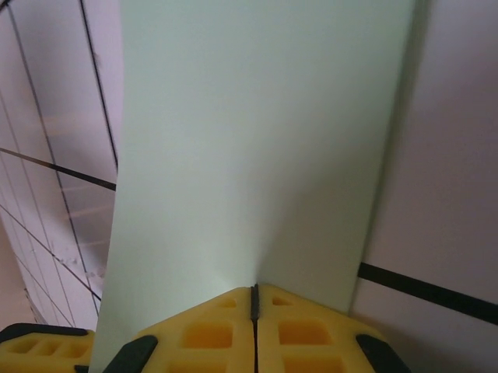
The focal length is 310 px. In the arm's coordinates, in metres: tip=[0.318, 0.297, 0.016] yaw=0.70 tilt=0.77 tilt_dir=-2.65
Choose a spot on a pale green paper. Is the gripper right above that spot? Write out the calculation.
Pale green paper: at (258, 101)
Spot straight below the gripper: (262, 298)
Error right in the picture ≈ 0.001 m
Error up in the picture ≈ 0.059 m
Picture right, in the arm's axes = (cos(yaw), sin(yaw)) = (cos(0.70), sin(0.70)) = (0.765, 0.644)
Picture up, in the arm's axes = (-sin(yaw), cos(yaw)) = (-0.644, 0.765)
Move = error right · picture right + error up · picture up = 0.001 · (0.765, 0.644) + 0.059 · (-0.644, 0.765) = (-0.037, 0.046) m
New position = tip + move = (0.318, 0.297) + (-0.037, 0.046) = (0.281, 0.343) m
Length of the move = √((-0.037)² + 0.046²) = 0.059 m
Lined up (within 0.02 m)? 0.059 ≥ 0.02, so no
